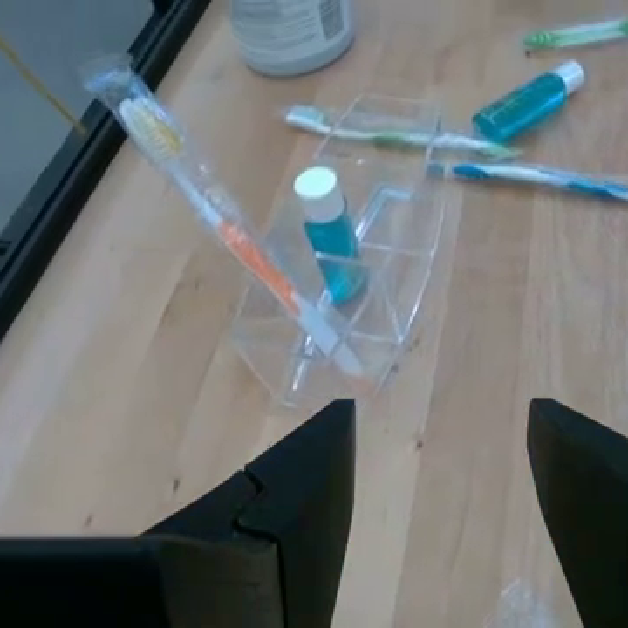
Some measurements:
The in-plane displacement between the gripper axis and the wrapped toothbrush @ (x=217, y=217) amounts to 3.6 inches to the left and 0.4 inches up.
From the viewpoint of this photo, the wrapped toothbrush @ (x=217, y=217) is 10.6 inches away.
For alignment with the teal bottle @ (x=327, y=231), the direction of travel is left.
